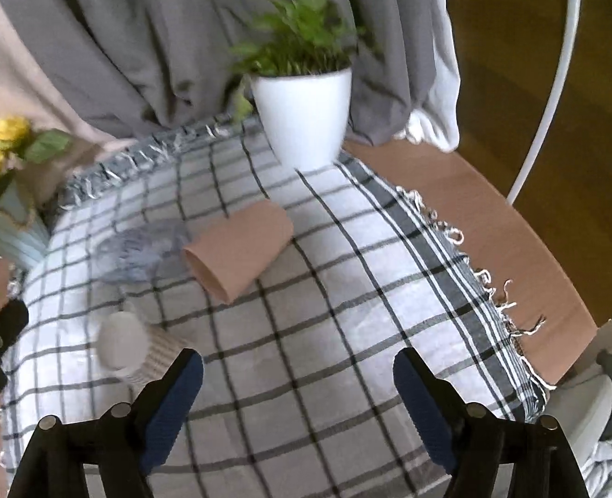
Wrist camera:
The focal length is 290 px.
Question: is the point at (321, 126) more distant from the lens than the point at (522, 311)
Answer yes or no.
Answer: Yes.

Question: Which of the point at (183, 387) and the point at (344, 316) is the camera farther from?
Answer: point at (344, 316)

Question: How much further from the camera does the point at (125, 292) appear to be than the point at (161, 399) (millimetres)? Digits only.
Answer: 236

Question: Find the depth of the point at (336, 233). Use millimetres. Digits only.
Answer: 344

